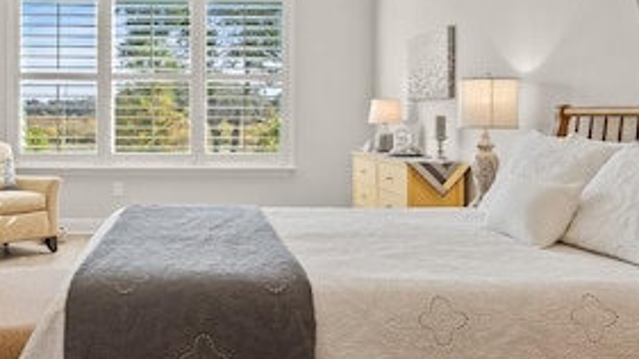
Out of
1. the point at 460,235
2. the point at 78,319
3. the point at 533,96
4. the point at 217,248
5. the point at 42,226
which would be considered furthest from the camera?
the point at 42,226

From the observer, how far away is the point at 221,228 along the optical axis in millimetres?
2503

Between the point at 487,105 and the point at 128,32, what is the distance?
11.9 ft

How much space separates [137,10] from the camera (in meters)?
6.23

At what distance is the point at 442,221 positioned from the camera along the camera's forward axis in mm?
2923

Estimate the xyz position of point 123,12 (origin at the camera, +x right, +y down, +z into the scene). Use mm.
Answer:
(-1744, -1491, 6207)

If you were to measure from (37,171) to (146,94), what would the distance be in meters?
1.20

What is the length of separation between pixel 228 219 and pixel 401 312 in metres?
1.09

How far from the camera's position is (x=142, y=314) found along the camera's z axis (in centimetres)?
167

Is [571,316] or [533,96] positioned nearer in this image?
[571,316]

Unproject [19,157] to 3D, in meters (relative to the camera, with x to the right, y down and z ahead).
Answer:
(-2.67, -0.19, 6.12)

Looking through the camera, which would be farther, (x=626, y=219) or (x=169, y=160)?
(x=169, y=160)

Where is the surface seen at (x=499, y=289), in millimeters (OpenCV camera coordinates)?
(414, 259, 1840)

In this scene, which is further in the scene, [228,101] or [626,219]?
[228,101]

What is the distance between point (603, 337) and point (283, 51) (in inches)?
196

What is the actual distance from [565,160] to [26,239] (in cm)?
387

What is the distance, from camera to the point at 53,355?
164cm

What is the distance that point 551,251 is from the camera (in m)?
2.35

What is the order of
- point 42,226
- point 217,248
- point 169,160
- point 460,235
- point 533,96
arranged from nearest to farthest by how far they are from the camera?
point 217,248 → point 460,235 → point 533,96 → point 42,226 → point 169,160

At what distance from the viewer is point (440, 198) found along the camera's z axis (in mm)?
4495

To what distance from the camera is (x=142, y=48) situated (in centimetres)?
626

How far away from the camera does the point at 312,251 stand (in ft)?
7.26

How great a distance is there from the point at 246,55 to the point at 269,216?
12.4 ft
